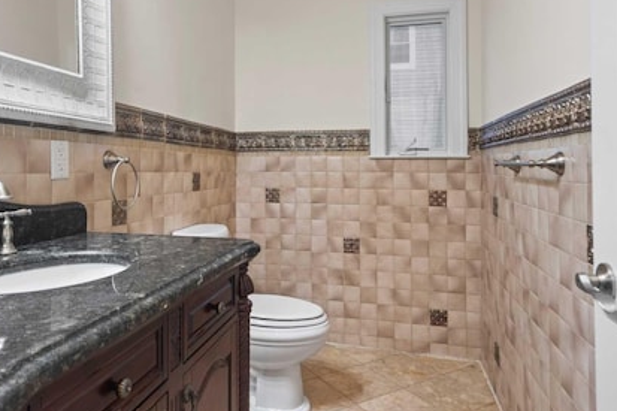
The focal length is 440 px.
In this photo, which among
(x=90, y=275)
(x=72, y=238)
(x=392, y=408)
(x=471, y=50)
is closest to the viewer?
(x=90, y=275)

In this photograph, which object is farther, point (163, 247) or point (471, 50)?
point (471, 50)

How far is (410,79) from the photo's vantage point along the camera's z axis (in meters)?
2.69

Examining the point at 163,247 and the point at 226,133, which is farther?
the point at 226,133

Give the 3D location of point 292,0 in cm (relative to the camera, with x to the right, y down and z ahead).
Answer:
(-11, -130, 269)

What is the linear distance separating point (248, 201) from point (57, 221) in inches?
63.5

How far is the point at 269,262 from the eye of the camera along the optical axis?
2801mm

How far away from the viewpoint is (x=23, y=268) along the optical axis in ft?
3.10

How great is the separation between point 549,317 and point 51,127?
1.63 metres

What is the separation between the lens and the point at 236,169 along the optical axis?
281 centimetres

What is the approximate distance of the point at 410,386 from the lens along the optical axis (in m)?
2.33

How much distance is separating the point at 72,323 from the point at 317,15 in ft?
8.31

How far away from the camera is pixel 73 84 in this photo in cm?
130

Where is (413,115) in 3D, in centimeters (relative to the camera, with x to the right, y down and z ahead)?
(62, -55, 270)

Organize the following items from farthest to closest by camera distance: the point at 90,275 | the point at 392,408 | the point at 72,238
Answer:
the point at 392,408, the point at 72,238, the point at 90,275

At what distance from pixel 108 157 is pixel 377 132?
163 centimetres

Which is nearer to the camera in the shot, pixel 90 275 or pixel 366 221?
pixel 90 275

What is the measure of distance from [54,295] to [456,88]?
2437mm

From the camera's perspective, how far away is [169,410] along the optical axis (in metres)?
0.86

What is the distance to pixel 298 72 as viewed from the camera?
2.71 metres

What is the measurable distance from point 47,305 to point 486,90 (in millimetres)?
2375

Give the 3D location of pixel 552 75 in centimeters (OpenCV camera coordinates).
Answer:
(73, -40, 138)

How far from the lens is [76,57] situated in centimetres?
131
